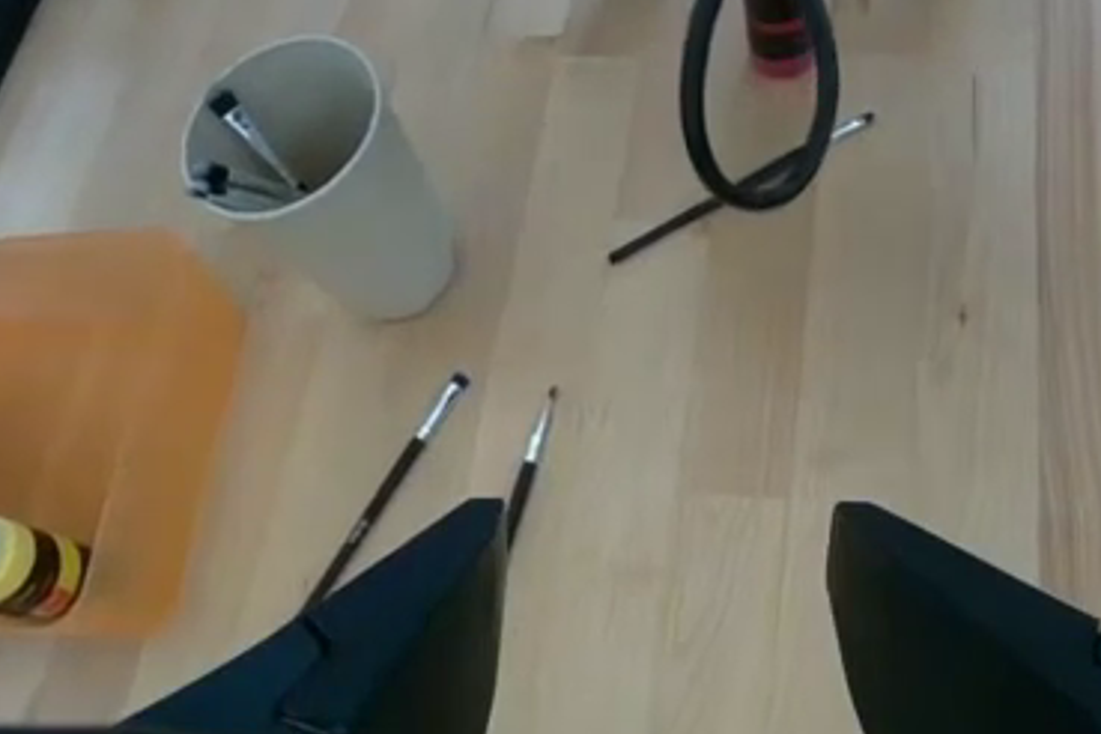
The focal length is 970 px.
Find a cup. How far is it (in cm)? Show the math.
Pixel: (359, 228)
Edge pixels: (217, 78), (454, 265)
Apparent span = √((454 − 217)² + (265 − 78)²) = 302 px
Actual span ≈ 13.1 cm
Distance from the camera = focal length × actual span / apparent span = 970 × 13.1 / 302 = 42.1 cm
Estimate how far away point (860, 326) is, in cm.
41.4
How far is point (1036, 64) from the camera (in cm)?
44.4
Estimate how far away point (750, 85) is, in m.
0.48
